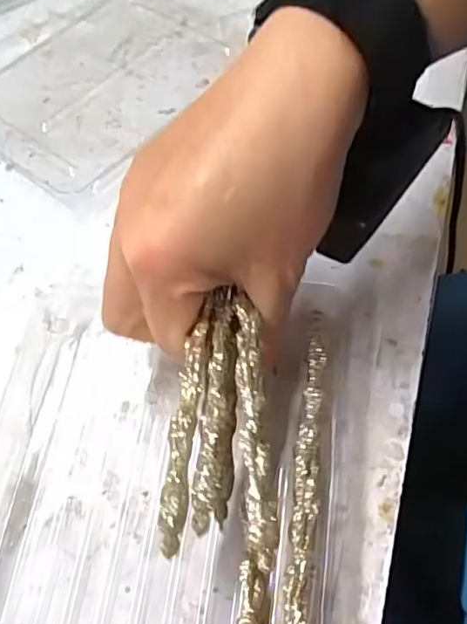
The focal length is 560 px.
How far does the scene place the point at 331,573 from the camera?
206 millimetres

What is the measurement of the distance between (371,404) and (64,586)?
150 mm

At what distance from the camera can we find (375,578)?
0.205 m

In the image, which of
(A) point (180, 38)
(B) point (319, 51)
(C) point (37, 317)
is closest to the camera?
(B) point (319, 51)

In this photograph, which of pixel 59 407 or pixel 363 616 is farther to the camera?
pixel 59 407

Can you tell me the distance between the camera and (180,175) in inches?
7.56

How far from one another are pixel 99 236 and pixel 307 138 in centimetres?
16.0

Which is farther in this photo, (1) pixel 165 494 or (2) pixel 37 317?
(2) pixel 37 317

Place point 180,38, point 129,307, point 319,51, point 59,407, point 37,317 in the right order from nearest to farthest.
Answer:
1. point 319,51
2. point 129,307
3. point 59,407
4. point 37,317
5. point 180,38

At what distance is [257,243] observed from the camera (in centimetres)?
19.6

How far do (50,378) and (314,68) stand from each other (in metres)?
0.171

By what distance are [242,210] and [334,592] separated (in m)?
0.144

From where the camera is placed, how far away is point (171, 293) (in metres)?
0.197

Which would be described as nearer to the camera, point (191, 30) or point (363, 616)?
point (363, 616)

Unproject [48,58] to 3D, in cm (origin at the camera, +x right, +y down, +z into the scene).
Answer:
(-12.4, -16.2, 40.6)

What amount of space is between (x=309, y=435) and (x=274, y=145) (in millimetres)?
105

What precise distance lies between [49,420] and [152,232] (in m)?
0.112

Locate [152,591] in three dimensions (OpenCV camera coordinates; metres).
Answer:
(-0.032, 0.110, 0.204)

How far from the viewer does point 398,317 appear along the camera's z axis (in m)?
0.278

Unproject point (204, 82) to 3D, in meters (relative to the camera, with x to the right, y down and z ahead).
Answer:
(-0.020, -0.140, 0.390)

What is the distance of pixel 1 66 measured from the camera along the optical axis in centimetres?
40.6

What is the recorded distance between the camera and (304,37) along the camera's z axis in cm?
18.7

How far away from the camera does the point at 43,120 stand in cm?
37.2
